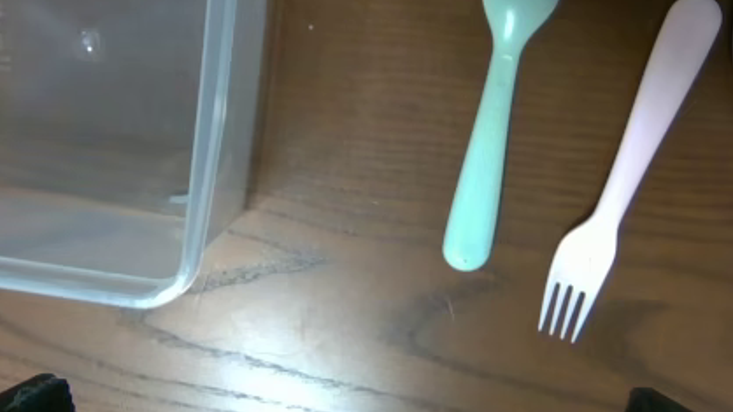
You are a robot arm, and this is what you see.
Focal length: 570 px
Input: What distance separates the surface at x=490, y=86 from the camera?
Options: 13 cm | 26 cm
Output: 26 cm
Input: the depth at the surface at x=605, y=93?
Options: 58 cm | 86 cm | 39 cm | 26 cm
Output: 26 cm
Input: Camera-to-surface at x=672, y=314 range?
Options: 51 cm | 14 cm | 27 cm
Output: 27 cm
